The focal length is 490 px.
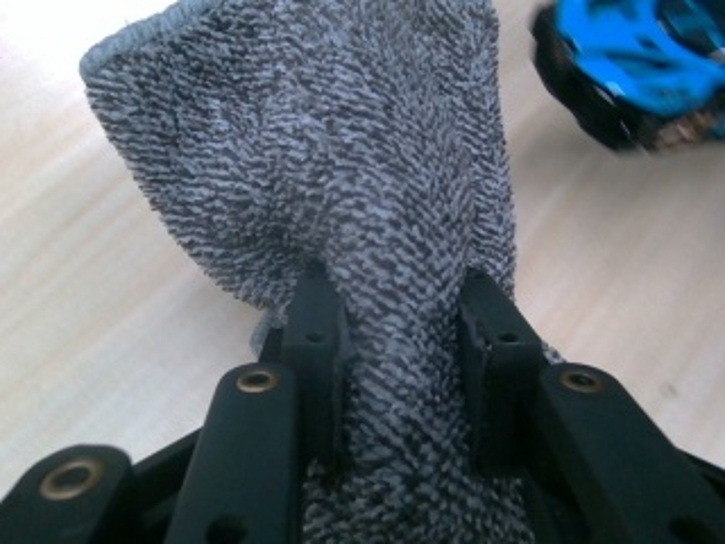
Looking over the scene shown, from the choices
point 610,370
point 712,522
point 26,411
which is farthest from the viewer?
point 610,370

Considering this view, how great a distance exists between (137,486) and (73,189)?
0.588 feet

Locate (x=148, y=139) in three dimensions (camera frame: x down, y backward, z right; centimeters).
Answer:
(-3.1, -11.3, -5.0)

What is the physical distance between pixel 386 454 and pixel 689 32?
0.162m

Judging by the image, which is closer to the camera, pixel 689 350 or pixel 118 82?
pixel 118 82

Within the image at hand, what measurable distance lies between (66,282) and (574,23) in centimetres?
20.2

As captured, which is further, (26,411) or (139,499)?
(26,411)

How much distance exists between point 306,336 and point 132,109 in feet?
0.240

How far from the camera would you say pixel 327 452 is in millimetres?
77

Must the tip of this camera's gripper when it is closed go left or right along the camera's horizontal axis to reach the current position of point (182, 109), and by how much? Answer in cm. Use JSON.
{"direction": "left", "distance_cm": 4.7}

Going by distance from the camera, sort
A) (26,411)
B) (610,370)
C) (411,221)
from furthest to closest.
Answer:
(610,370) → (26,411) → (411,221)

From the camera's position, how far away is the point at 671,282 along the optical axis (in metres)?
0.206

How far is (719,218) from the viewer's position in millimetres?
220

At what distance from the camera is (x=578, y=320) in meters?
0.195

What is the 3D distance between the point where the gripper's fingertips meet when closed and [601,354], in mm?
118

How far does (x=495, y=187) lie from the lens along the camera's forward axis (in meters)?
0.113

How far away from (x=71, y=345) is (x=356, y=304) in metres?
0.138

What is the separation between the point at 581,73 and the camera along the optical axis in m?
0.153

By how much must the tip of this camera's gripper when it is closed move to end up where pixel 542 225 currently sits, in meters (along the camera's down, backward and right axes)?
(-0.027, -0.098, 0.071)

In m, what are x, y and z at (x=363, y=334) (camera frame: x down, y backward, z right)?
(0.011, -0.088, 0.000)

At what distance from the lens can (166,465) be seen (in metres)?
0.065

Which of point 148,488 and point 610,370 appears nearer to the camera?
point 148,488

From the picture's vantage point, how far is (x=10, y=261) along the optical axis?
18.6 centimetres

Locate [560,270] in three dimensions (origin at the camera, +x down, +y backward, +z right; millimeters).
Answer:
(0, -203, 81)

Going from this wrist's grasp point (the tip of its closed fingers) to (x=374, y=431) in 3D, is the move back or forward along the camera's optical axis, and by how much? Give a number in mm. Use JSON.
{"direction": "back", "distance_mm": 31}

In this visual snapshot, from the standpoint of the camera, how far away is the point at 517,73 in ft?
0.801

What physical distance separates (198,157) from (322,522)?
8.2cm
